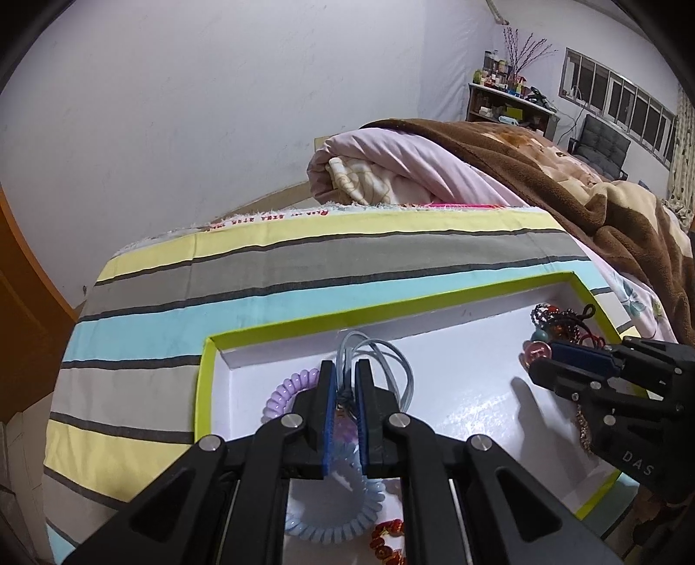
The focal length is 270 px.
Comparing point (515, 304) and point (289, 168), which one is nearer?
point (515, 304)

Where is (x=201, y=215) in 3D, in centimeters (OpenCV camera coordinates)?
(-59.1, -34.5, 96.3)

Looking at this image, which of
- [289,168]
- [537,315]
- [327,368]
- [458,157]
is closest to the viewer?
[327,368]

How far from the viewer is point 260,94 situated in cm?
78.3

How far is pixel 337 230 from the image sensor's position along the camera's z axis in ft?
0.76

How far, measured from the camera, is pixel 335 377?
0.11 meters

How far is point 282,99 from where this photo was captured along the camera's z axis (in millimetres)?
853

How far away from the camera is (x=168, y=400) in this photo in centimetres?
13.1

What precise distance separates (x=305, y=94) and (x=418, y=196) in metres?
0.88

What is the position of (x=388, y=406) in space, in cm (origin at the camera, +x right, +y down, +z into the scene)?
(1.6, 3.8, 8.9)

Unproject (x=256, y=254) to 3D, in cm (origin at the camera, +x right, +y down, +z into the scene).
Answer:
(-7.3, -3.7, 21.4)

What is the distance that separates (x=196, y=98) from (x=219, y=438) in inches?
41.80

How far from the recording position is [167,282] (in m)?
0.20

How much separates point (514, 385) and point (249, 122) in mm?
1136

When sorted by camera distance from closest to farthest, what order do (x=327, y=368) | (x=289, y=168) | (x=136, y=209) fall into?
(x=327, y=368), (x=136, y=209), (x=289, y=168)

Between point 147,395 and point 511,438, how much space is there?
226 mm

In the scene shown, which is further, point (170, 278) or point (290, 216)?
point (290, 216)

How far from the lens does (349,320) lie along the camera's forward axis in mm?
142

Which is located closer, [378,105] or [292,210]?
[292,210]

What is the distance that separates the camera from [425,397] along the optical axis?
137mm

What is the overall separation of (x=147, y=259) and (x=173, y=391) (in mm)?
157

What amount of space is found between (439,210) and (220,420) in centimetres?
26.9

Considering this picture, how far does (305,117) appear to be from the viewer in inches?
38.39
